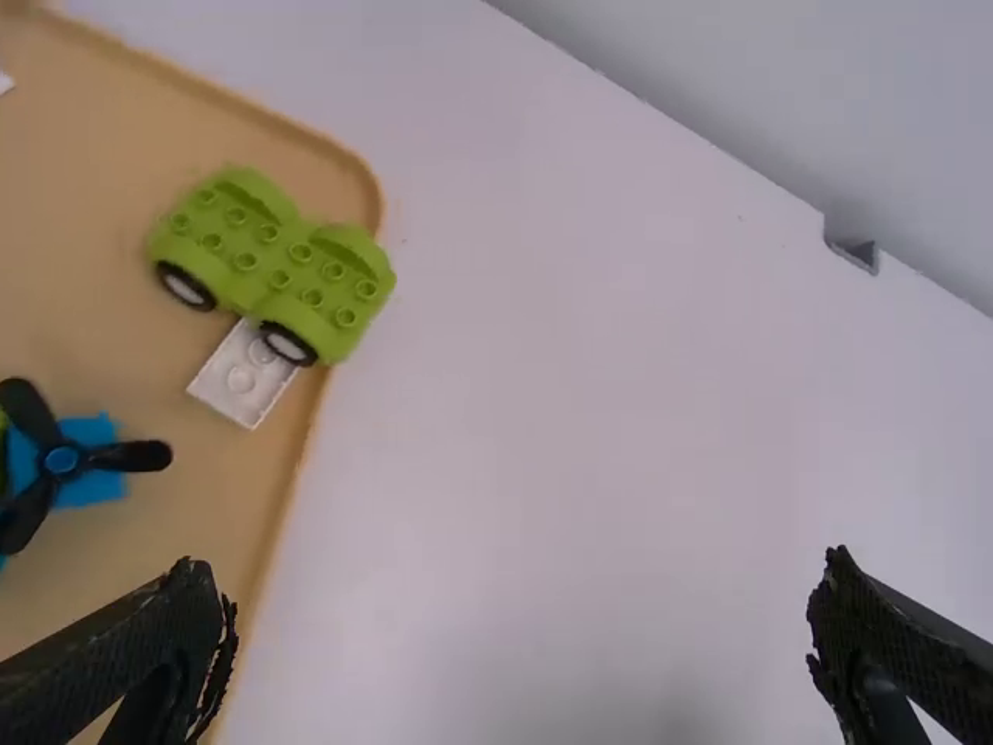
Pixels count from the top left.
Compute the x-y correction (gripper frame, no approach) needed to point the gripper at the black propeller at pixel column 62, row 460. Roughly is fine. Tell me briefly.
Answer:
Go 16 centimetres left and 5 centimetres down.
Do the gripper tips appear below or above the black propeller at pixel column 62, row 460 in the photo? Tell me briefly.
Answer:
In the photo, the gripper tips are below the black propeller at pixel column 62, row 460.
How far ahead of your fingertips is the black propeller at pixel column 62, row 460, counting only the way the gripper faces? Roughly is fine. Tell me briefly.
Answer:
11 centimetres more.
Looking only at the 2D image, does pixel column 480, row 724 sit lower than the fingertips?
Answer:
Yes.
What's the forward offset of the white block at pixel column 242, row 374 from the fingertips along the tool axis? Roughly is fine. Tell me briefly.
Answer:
Something like 16 centimetres.
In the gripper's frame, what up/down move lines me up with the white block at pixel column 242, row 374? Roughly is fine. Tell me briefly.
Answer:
Move the gripper 4 centimetres down.
